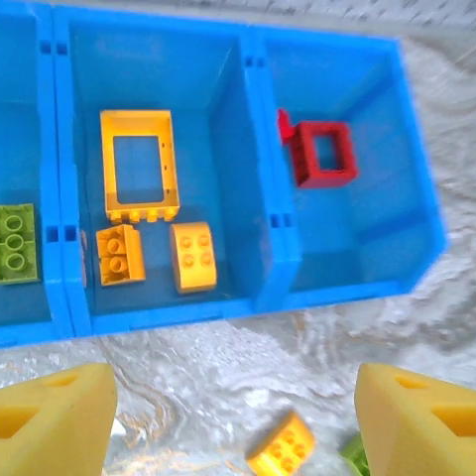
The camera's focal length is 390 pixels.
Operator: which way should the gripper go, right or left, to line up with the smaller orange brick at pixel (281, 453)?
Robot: right
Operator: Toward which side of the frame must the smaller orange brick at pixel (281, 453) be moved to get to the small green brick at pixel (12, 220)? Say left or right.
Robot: left
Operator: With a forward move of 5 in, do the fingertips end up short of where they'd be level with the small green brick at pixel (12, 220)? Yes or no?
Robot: yes
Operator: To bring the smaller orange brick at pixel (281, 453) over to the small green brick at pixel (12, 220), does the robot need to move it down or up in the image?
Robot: up
